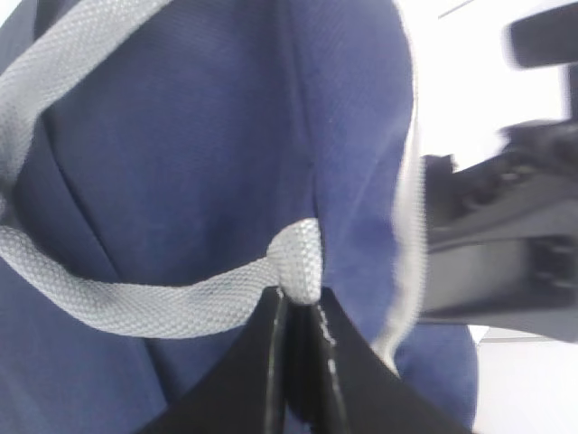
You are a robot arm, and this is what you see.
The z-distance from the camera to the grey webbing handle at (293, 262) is 11 cm.
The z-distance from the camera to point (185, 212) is 14 cm.
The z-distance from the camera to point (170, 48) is 13 cm.
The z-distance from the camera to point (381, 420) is 6 cm.
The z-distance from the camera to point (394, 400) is 7 cm.
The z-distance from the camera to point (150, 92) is 13 cm.
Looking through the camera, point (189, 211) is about 14 cm away.
